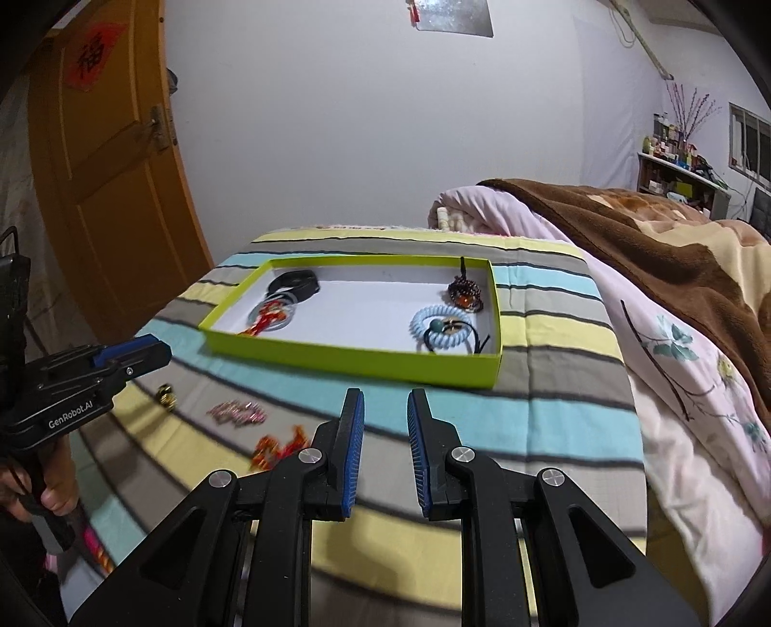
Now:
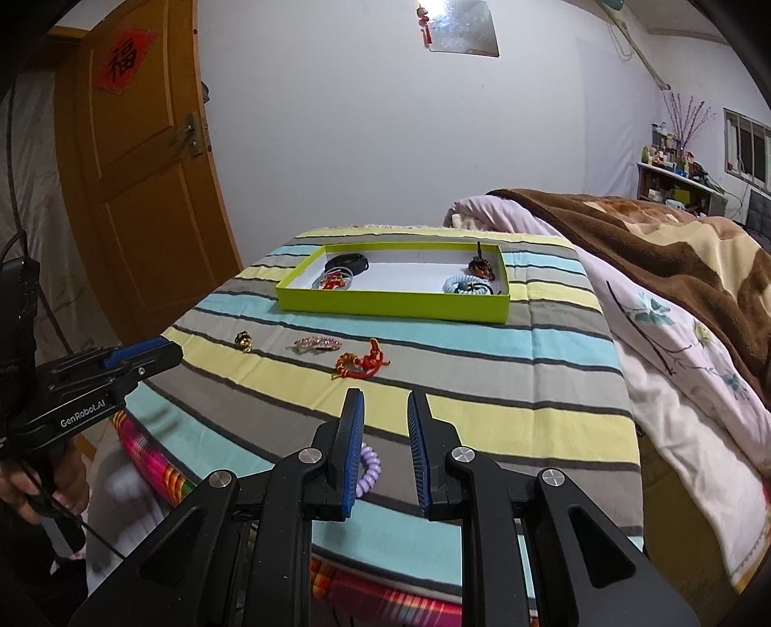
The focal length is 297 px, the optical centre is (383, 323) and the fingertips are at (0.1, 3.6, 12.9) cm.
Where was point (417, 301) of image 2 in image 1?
[367, 358]
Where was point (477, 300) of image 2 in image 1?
[453, 362]
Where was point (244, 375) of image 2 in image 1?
[161, 447]
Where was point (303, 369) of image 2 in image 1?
[220, 448]
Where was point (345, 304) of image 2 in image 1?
[277, 354]
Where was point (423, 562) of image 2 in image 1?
out of view
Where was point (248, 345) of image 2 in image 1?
[170, 402]
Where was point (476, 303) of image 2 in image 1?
[452, 364]
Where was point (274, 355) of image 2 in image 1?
[194, 421]
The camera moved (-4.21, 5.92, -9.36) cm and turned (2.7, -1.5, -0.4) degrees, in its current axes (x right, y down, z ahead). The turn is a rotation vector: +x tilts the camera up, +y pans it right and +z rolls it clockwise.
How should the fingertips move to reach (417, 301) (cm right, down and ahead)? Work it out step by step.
Match in image 1: (367, 358)
Lens distortion: small
Without the rotation = (367, 358) rotated by (-2.7, 1.5, 0.4) degrees = (374, 372)
Shift in y = 372 - 301 = 71 px
Pixels from centre = 372 - 323 = 49 px
Depth = (focal length · move down - pixels from centre · move ahead) / shift = (297 · 5.92 - 49 · (-9.36)) / 71 = (1758.24 - (-458.64)) / 71 = 2216.88 / 71 = 31.2 cm
Right of the camera = (x - centre x) · depth / focal length = (417 - 383) · 31.2 / 297 = 3.6 cm
Down from the camera = (y - centre y) · depth / focal length = (301 - 323) · 31.2 / 297 = -2.3 cm
From the fingertips = (right, down, depth) - fingertips = (3.6, -2.3, 31.2) - (0.1, 3.6, 12.9) = (3.5, -5.9, 18.3) cm
If I closed now, would that point be between the fingertips? no
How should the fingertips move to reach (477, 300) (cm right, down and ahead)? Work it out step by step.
Match in image 1: (453, 362)
Lens distortion: small
Without the rotation = (453, 362) rotated by (-2.7, 1.5, 0.4) degrees = (461, 377)
Shift in y = 377 - 300 = 77 px
Pixels from centre = 377 - 323 = 54 px
Depth = (focal length · move down - pixels from centre · move ahead) / shift = (297 · 5.92 - 54 · (-9.36)) / 77 = (1758.24 - (-505.44)) / 77 = 2263.68 / 77 = 29.4 cm
Right of the camera ≈ 9.6 cm
Down from the camera ≈ -2.4 cm
From the fingertips = (right, down, depth) - fingertips = (9.6, -2.4, 29.4) - (0.1, 3.6, 12.9) = (9.5, -6.0, 16.5) cm
If I closed now, would that point be between the fingertips? no
